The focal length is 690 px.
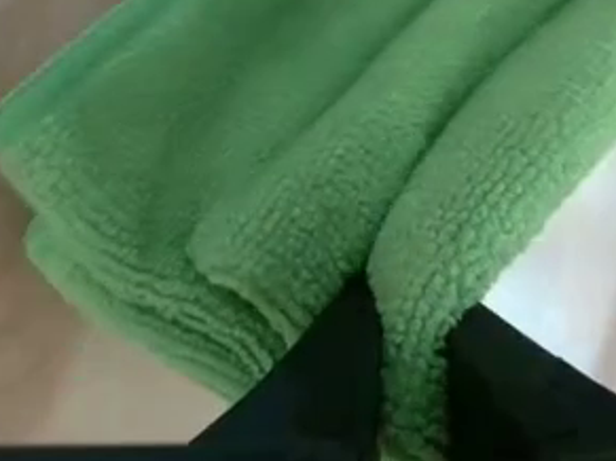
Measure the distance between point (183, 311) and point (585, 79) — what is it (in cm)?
7.1

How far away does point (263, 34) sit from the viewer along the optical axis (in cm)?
12.4

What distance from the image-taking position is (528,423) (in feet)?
0.202

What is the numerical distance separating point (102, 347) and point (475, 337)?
78 millimetres

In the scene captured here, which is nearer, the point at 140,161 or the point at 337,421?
the point at 337,421

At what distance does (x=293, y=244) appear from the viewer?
9.9 cm

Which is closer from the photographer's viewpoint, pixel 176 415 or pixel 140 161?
pixel 140 161

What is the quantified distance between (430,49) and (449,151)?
0.84 inches

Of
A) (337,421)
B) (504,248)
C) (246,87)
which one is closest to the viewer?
(337,421)

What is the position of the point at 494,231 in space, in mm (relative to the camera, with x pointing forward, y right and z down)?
(93, 25, 0)

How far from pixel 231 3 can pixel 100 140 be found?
0.035m

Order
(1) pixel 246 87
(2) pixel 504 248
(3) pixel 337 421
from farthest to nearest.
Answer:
(1) pixel 246 87, (2) pixel 504 248, (3) pixel 337 421

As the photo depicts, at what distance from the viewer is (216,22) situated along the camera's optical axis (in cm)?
12.1

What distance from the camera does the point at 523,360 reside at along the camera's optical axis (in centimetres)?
7.5

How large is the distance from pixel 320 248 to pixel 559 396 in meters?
0.042

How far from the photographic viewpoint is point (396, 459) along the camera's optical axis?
0.283ft

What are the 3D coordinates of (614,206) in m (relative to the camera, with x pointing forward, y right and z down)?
(0.207, 0.094, -0.008)

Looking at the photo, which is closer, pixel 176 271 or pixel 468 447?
pixel 468 447

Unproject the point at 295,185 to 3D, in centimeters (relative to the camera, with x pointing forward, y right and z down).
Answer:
(10.2, -0.2, -0.7)

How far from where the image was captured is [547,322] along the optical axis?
0.200 meters

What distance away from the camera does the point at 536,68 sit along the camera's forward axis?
0.106 m

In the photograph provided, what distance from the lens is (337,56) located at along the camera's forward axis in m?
0.123
